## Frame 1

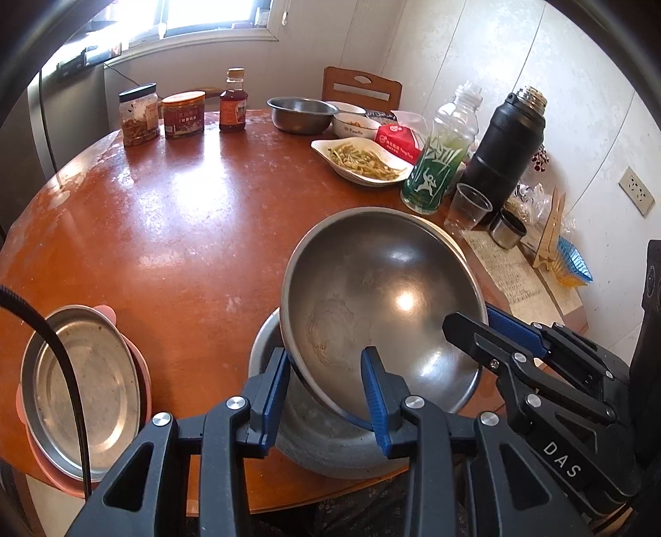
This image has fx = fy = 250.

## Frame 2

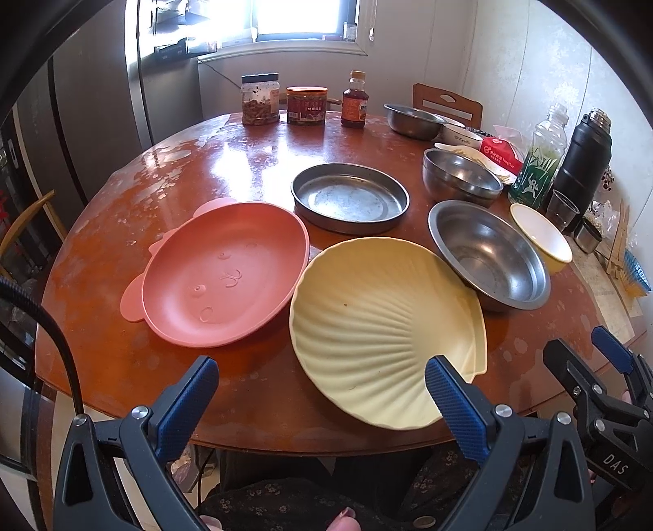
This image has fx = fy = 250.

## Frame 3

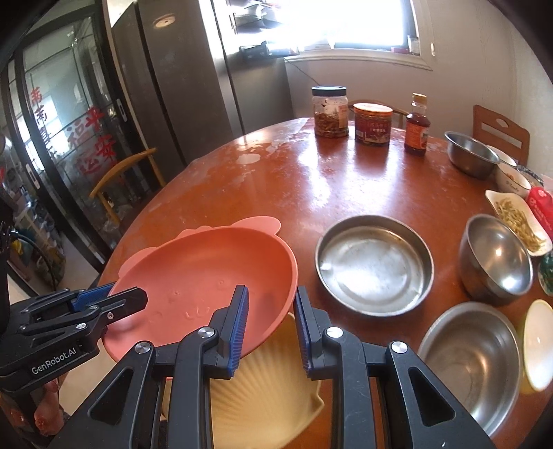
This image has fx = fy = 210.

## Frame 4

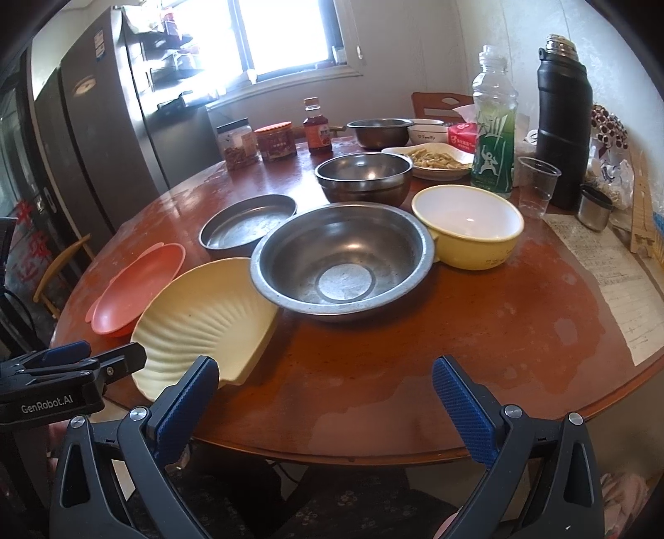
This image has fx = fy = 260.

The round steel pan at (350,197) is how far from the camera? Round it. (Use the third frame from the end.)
0.30 meters.

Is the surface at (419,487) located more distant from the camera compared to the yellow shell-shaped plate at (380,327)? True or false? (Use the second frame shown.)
True.

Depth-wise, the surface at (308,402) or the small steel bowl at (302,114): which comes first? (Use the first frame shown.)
The surface at (308,402).

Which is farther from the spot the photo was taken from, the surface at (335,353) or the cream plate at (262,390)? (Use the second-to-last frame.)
The cream plate at (262,390).

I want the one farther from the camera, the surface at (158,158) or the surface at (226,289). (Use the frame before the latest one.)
The surface at (158,158).

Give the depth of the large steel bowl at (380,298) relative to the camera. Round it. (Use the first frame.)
0.15 meters.

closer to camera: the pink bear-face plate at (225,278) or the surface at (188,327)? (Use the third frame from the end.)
The surface at (188,327).

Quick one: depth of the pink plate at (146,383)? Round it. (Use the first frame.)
0.14 meters.

